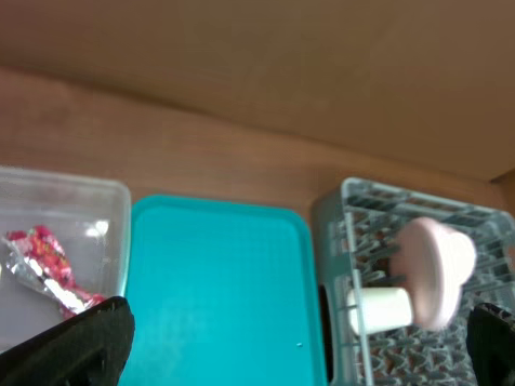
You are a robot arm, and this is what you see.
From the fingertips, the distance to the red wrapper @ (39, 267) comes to 17 inches.
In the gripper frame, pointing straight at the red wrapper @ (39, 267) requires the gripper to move down.
